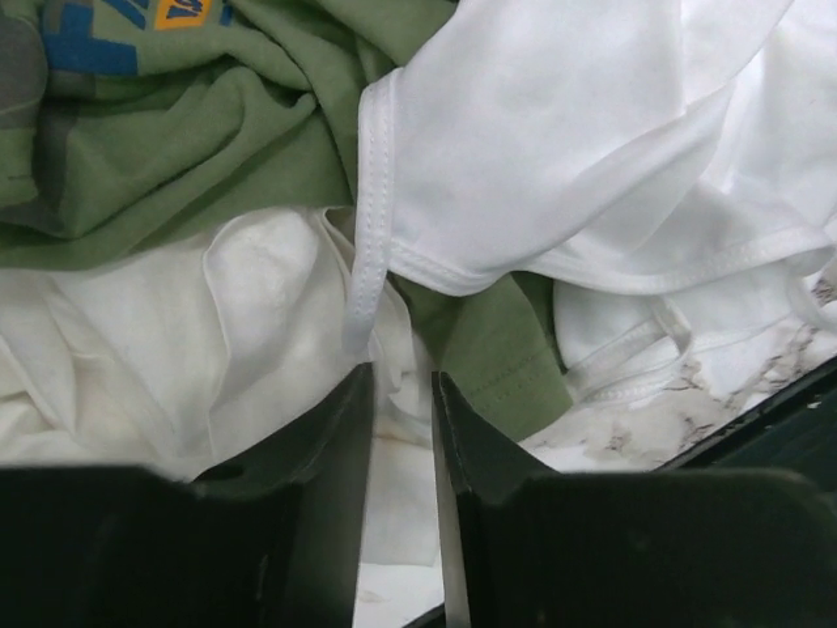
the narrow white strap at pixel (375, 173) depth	5 in
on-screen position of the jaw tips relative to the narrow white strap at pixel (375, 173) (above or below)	below
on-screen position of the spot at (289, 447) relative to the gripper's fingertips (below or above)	below
